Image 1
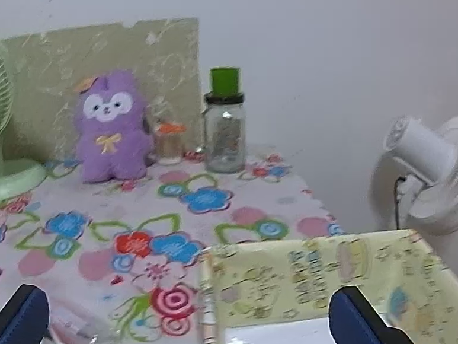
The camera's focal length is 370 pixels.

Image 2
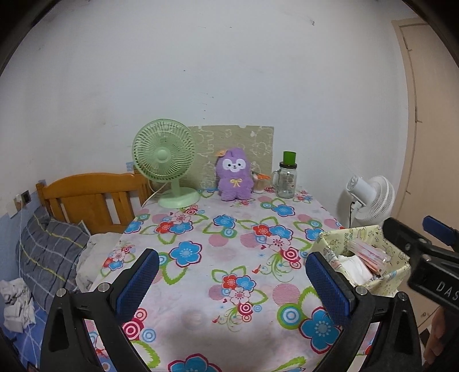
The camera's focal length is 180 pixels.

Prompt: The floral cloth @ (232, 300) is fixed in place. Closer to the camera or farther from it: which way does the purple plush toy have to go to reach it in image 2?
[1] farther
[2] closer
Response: 2

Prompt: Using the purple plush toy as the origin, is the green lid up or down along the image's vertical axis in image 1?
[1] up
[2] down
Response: 1

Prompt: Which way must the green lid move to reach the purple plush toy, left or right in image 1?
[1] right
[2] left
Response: 2

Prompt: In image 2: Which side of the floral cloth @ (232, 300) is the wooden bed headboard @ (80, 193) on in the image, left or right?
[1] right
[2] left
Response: 2

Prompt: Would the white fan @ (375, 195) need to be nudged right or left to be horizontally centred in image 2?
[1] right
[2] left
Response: 2

